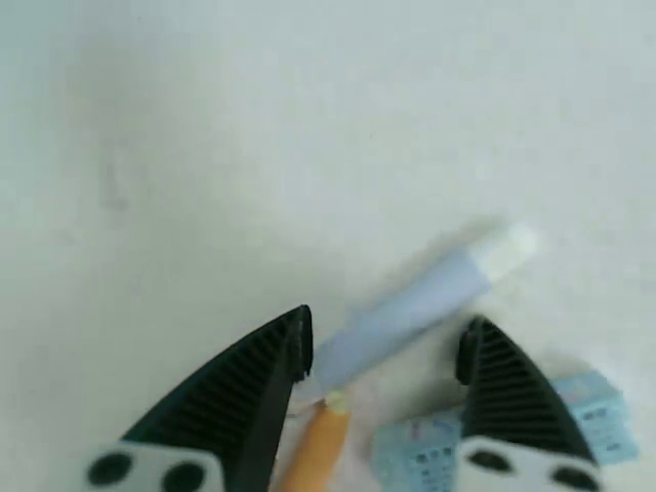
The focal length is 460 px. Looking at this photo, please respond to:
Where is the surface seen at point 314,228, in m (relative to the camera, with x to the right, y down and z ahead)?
(-0.007, -0.006, 0.143)

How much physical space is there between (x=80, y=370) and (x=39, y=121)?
0.286ft

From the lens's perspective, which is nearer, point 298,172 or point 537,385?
point 537,385

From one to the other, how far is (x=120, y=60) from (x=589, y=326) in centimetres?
16.4

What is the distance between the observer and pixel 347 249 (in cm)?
14.2

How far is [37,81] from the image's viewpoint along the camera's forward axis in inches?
6.08

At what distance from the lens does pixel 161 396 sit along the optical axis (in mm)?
159

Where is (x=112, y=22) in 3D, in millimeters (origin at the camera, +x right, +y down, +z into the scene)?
(-71, -71, 147)

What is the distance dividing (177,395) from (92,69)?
11.4cm

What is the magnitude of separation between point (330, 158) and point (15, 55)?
0.371ft

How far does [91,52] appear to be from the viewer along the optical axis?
0.150m

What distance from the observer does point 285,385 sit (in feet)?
0.370

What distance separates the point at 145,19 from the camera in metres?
0.145

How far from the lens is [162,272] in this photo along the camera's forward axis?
154 millimetres

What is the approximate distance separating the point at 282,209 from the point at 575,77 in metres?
0.091

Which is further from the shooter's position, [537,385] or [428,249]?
[428,249]

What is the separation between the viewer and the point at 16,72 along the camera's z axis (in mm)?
155

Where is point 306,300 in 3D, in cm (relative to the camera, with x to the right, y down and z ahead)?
(-1.0, 1.7, 14.6)

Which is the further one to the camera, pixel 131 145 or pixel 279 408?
pixel 131 145

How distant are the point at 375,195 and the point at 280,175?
0.100ft

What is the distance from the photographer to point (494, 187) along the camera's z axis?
133 mm
